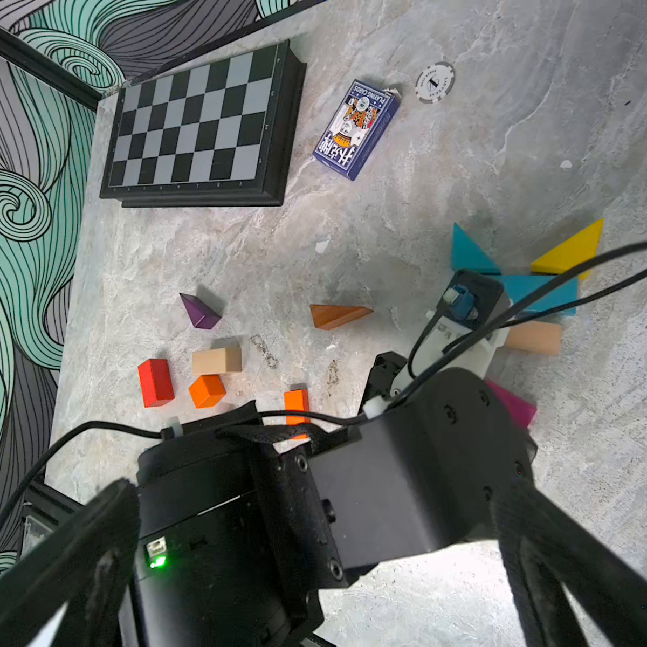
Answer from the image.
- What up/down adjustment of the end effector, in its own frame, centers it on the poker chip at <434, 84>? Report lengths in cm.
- Up: 12.4 cm
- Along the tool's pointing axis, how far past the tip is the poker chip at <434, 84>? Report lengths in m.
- 0.388 m
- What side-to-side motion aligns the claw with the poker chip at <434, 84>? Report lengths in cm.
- Right: 12.6 cm
